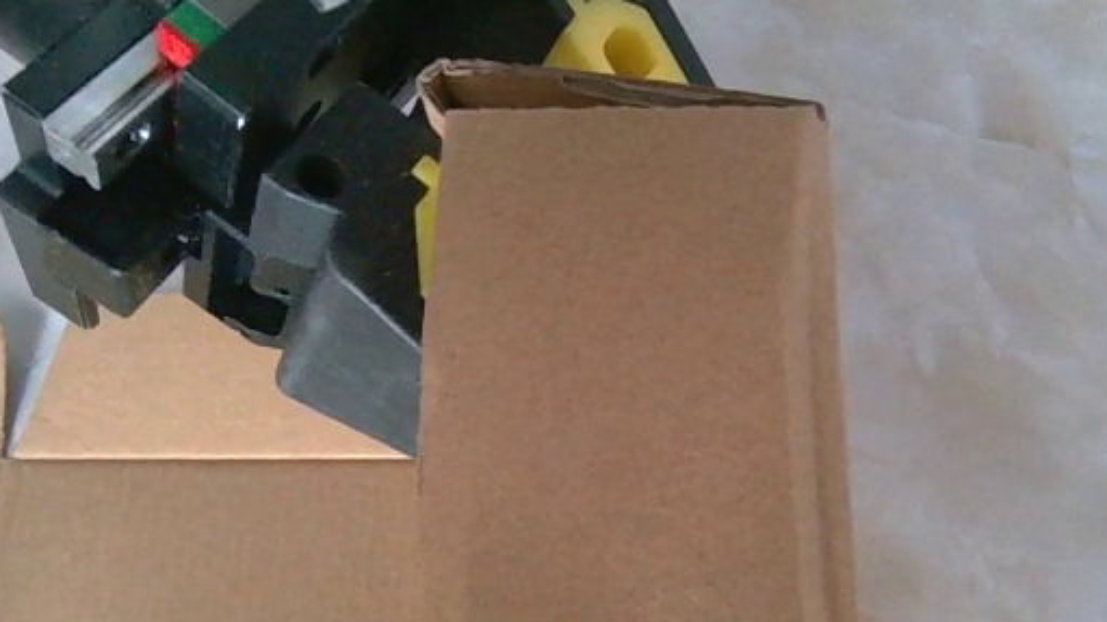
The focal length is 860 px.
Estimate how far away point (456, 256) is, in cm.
9.4
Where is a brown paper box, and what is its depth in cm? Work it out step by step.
Pixel: (637, 529)
Endpoints: (424, 495), (846, 483)
Apparent span = sqrt((846 - 424)^2 + (495 - 483)^2) = 422 px
True span: about 4.5 cm
Depth = focal length * true span / apparent span = 860 * 4.5 / 422 = 9.2 cm
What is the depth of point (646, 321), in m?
0.093
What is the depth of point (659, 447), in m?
0.088
